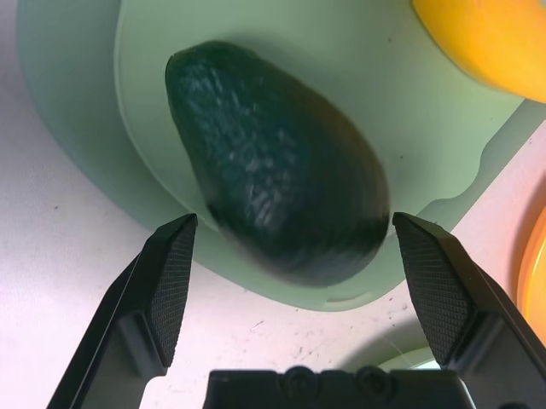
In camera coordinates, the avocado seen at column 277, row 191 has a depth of 0.101 m.
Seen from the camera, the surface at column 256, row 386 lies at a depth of 0.061 m.
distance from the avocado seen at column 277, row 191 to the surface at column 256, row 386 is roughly 0.055 m
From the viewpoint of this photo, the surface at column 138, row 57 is 0.127 m away.
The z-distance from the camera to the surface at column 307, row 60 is 0.138 m.
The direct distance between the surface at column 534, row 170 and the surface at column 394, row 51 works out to 0.110 m.
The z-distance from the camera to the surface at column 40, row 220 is 0.139 m.
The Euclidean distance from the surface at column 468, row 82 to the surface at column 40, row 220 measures 0.202 m.
